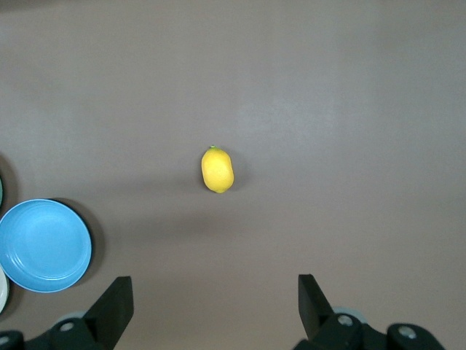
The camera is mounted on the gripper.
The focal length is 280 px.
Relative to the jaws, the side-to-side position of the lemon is 2 centimetres left.
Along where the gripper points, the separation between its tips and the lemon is 36 centimetres.
